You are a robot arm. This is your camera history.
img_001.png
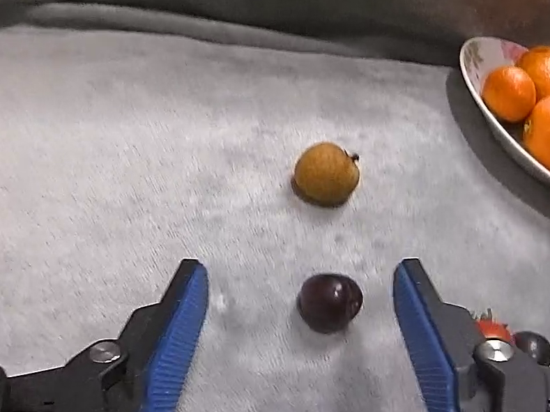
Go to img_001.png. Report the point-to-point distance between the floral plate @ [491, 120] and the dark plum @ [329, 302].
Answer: 15.7 cm
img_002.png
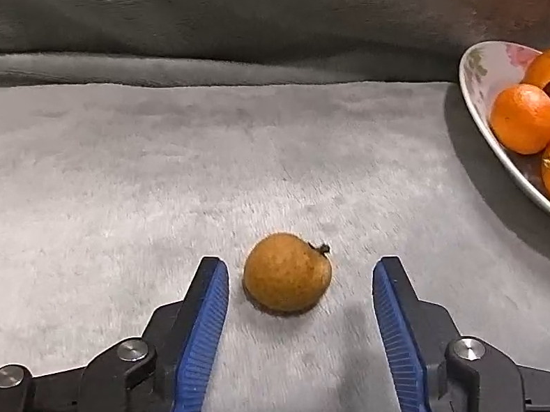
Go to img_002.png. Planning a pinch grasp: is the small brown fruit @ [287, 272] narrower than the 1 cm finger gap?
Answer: no
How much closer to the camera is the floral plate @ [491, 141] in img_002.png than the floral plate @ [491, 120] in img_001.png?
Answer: 5.0 cm
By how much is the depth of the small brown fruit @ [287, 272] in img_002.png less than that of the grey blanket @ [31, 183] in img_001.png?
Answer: 2.4 cm
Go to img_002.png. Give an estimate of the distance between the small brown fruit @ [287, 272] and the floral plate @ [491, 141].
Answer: 11.8 cm
